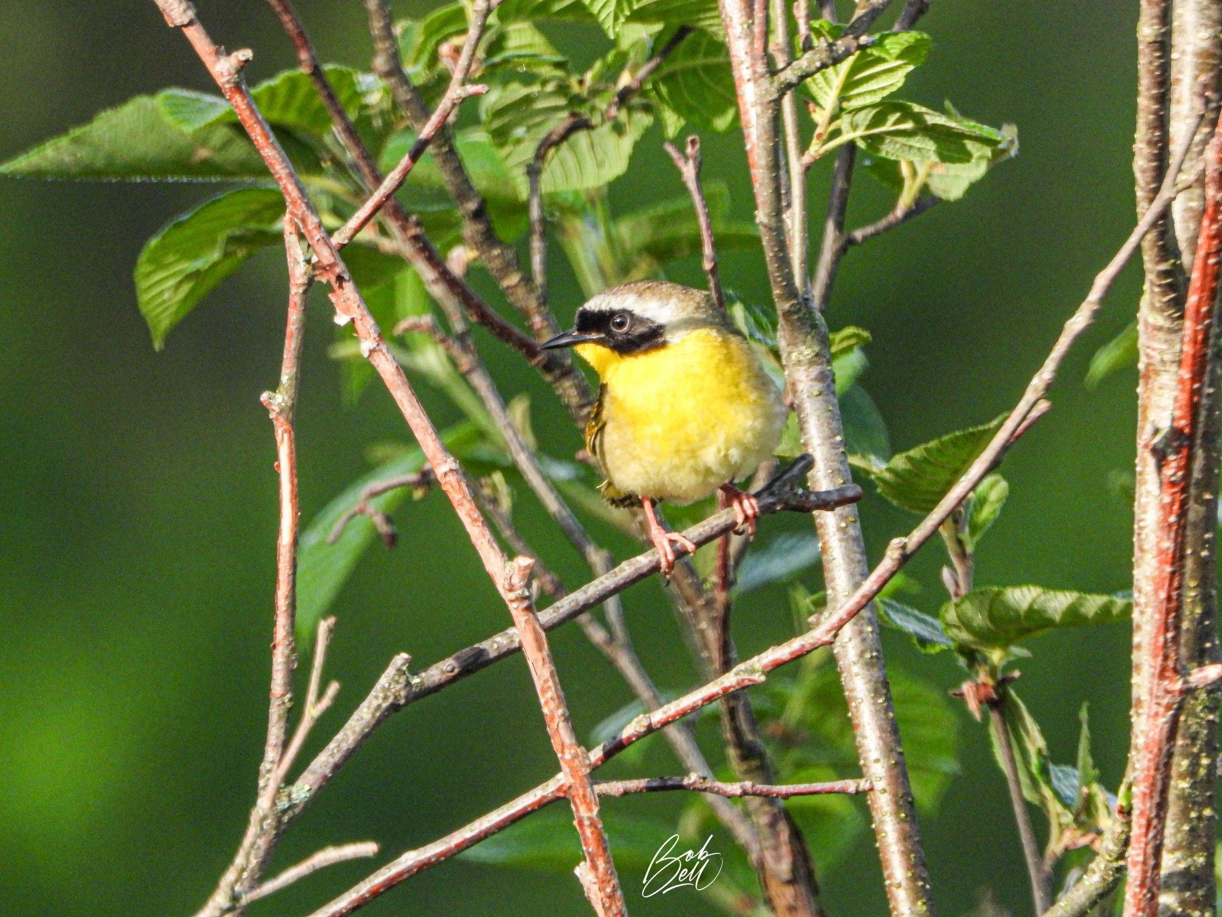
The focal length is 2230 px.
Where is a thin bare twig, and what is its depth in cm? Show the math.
Pixel: (551, 618)
Opposite edges: (287, 809), (854, 486)
Span in the image = sqrt((854 - 287)^2 + (809 - 486)^2) = 653 px
Physical span: about 14.8 cm
Depth = focal length * physical span / span in the image = 2230 * 14.8 / 653 = 50.5 cm
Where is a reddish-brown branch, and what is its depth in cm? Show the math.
Pixel: (727, 786)
Opposite edges: (595, 784), (869, 788)
Span in the image = sqrt((869 - 595)^2 + (788 - 784)^2) = 274 px
Physical span: about 6.0 cm
Depth = focal length * physical span / span in the image = 2230 * 6.0 / 274 = 48.8 cm
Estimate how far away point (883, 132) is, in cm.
58.2
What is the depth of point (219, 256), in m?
0.629
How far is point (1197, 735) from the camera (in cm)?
50.4
